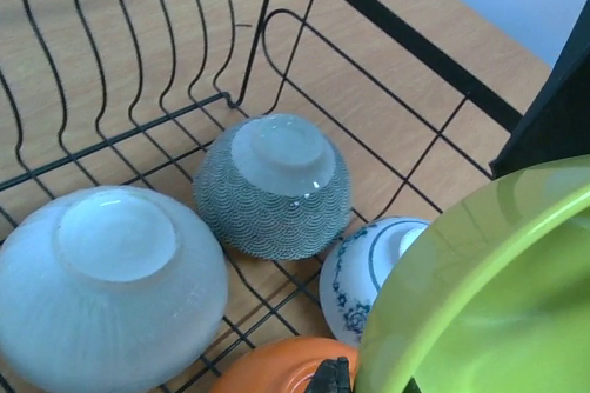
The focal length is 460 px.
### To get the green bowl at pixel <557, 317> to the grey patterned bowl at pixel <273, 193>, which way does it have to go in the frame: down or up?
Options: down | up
up

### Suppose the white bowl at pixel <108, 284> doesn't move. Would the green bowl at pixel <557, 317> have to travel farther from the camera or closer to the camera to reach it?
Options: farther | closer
farther

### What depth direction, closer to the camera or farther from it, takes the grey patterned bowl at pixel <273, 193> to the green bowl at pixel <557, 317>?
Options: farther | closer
closer

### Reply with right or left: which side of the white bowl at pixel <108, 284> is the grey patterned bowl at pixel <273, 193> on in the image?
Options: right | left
right

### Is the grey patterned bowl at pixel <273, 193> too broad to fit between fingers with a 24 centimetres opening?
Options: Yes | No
No

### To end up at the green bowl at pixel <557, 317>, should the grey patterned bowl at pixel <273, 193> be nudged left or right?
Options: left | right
right

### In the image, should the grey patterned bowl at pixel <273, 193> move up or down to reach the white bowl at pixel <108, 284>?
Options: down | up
down

